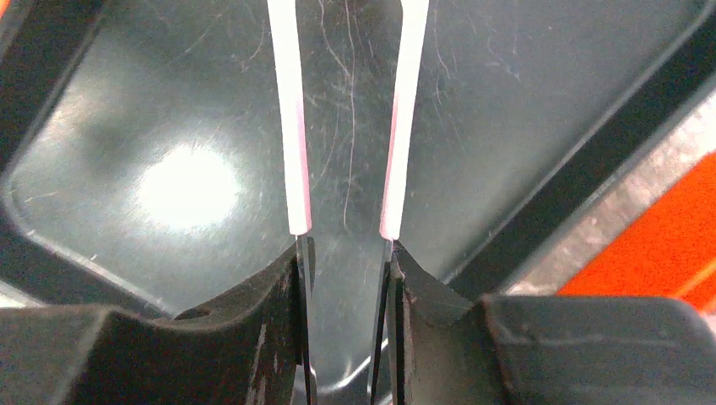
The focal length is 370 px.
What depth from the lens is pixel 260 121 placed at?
174mm

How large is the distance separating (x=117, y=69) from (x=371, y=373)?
0.675ft

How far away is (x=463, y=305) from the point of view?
8.1cm

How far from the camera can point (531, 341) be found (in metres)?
0.032

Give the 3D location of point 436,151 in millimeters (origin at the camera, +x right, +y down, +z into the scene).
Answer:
(36, -25, 187)

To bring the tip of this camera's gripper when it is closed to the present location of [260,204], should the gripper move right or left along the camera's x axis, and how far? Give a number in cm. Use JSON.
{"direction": "left", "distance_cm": 4.7}

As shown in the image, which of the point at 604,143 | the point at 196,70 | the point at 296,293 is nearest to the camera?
the point at 296,293

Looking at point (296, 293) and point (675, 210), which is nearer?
point (296, 293)

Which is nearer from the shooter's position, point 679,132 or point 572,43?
point 572,43

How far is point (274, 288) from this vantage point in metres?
0.092

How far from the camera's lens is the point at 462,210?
19.9cm

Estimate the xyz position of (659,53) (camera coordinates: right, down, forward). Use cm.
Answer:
(14.8, -7.4, 18.2)

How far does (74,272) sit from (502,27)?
24.4 cm

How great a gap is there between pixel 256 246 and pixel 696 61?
9.21 inches

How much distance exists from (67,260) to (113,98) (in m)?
0.088

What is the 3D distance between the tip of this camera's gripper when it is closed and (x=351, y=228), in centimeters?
4.7

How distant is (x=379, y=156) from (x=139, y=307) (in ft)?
0.496

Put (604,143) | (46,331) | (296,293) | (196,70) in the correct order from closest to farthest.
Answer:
(46,331), (296,293), (196,70), (604,143)

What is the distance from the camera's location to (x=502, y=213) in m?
0.202

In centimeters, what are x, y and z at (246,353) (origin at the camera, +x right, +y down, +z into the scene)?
(-2.1, 2.7, 6.4)

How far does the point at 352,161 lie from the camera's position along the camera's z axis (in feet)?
0.606

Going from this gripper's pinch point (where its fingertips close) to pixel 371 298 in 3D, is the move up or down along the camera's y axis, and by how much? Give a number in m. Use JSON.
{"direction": "down", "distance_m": 0.037}

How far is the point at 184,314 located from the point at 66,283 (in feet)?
0.503

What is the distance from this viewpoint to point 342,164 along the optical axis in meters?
0.185

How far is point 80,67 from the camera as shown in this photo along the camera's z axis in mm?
160

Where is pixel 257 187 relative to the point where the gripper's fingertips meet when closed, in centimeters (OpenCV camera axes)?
(-4.8, -2.5, 3.5)

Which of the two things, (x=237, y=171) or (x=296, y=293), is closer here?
(x=296, y=293)
